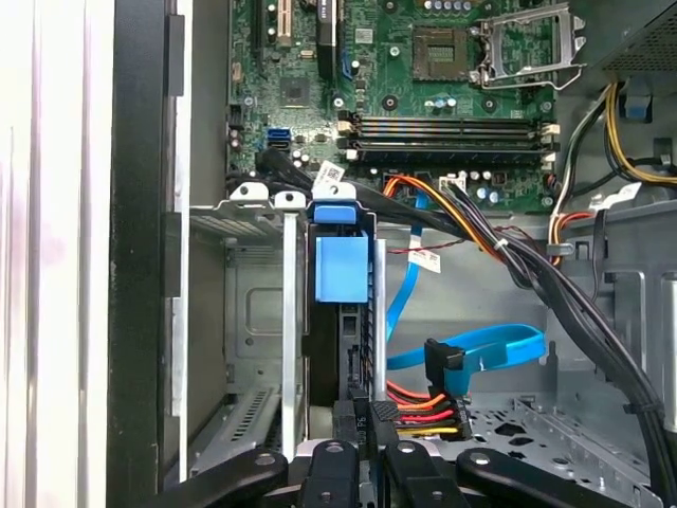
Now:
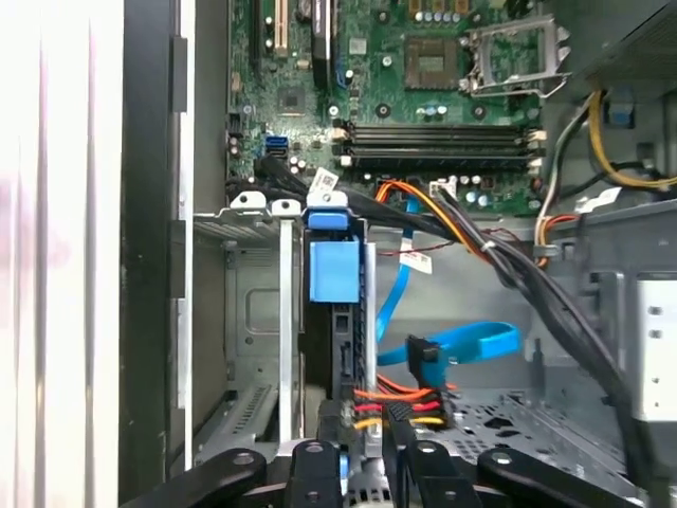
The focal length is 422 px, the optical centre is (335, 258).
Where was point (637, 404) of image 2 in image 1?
[668, 414]
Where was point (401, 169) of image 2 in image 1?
[409, 164]
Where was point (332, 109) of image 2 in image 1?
[337, 101]
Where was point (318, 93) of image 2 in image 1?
[323, 84]
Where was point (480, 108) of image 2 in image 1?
[491, 101]
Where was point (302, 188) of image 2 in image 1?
[305, 182]
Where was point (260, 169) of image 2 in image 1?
[262, 163]
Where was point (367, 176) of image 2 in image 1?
[373, 170]
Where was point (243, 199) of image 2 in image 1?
[244, 190]
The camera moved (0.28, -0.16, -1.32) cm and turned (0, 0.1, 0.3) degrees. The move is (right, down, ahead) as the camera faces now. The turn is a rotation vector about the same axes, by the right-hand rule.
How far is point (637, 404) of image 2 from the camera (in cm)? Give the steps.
Same point in image 1: (668, 414)
Lens distortion: small
Corrected for the turn = (668, 414) rotated by (0, -0.1, -0.3) degrees = (668, 412)
Parallax in x = 668 − 637 = 31 px
Pixels from centre = 668 − 335 = 333 px
Depth = (focal length × move right − pixels from centre × move ahead) ÷ parallax = (422 × 0.28 − 333 × (-1.32)) ÷ 31 = (118.16 − (-439.56)) ÷ 31 = 557.72 ÷ 31 = 18.0 cm
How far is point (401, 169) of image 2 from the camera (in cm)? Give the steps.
Same point in image 1: (409, 164)
Lens distortion: small
Corrected for the turn = (409, 164) rotated by (0, -0.1, -0.3) degrees = (408, 164)
Parallax in x = 408 − 401 = 7 px, too small to triangulate
Depth by eye ≈ 32.0 cm
